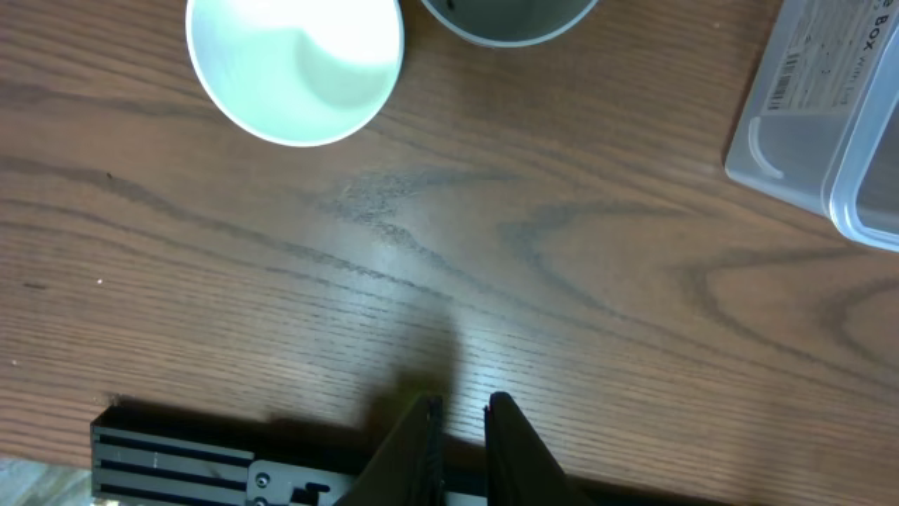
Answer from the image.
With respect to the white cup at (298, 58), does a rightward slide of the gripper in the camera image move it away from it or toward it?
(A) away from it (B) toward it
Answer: (A)
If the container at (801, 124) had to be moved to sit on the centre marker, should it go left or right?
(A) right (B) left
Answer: (B)
